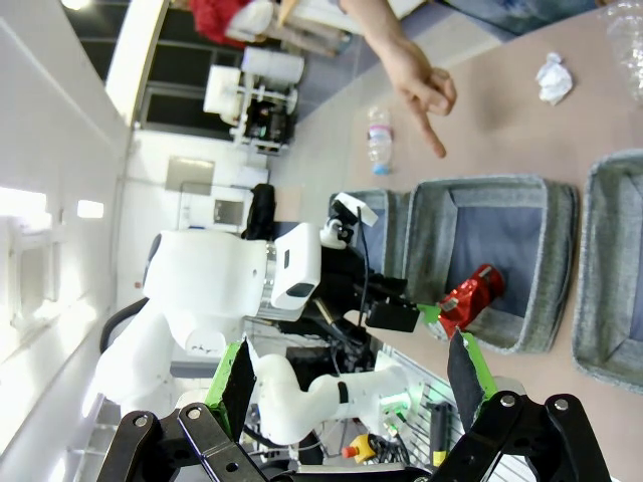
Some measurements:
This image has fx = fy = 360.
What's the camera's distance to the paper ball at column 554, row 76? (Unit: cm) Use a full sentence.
The paper ball at column 554, row 76 lies at roughly 37.8 centimeters from the camera.
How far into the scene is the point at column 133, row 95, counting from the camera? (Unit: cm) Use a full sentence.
The depth of the point at column 133, row 95 is 421.2 centimeters.
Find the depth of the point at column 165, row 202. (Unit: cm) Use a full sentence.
Looking through the camera, the point at column 165, row 202 is about 514.3 centimeters away.
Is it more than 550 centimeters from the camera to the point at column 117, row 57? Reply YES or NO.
NO.
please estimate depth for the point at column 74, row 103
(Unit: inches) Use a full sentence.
In this image, the depth of the point at column 74, row 103 is roughly 107.7 inches.
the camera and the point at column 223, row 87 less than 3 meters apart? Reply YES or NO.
NO.
